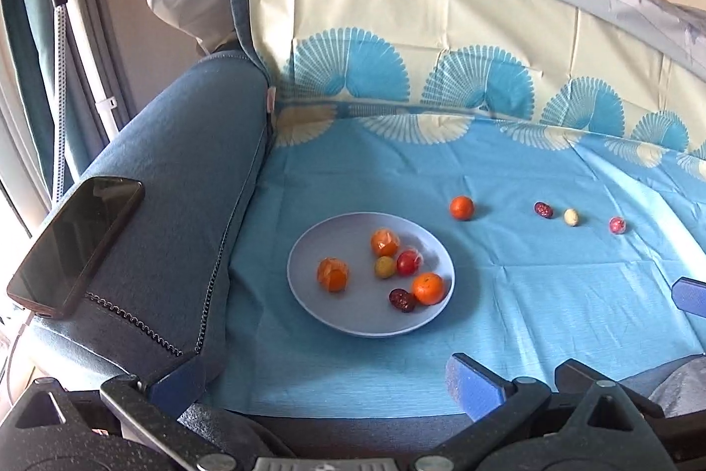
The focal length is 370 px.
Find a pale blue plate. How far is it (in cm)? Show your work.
Pixel: (339, 312)
Edges: (287, 274), (453, 274)
Size in the image = 453 - 287 = 166 px
Physical size ≈ 19.8 cm
Depth = focal length × physical size / size in the image = 370 × 19.8 / 166 = 44.1 cm
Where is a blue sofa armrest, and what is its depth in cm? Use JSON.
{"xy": [179, 183], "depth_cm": 38.1}
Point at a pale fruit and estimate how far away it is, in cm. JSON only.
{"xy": [571, 218], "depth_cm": 50.5}
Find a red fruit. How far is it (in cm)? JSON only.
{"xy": [618, 225], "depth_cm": 48.7}
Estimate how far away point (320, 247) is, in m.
0.47
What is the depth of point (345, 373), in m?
0.36
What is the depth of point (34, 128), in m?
0.67
